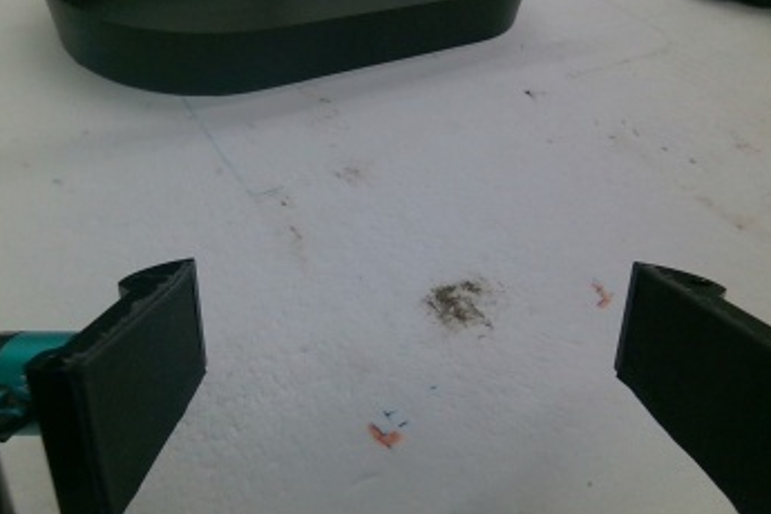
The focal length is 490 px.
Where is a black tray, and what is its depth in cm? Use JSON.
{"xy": [175, 41], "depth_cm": 20.7}
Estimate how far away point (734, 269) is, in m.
0.20
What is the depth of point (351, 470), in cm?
12.9
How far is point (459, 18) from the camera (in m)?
0.28
